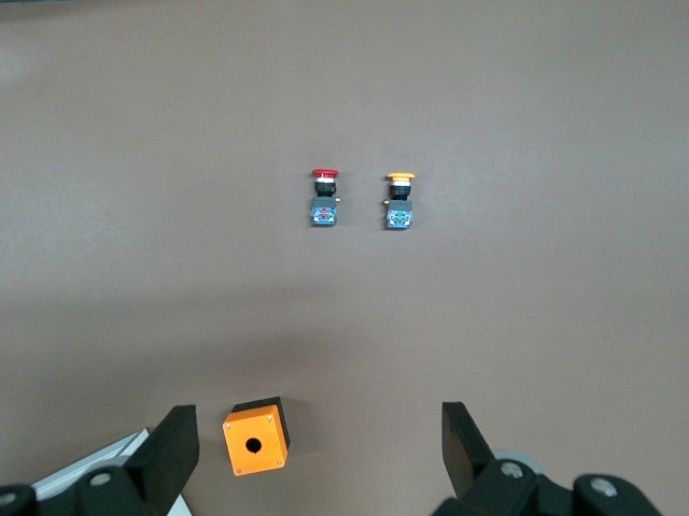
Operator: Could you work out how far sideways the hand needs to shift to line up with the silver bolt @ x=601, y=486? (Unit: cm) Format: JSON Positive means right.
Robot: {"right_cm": 6.8}
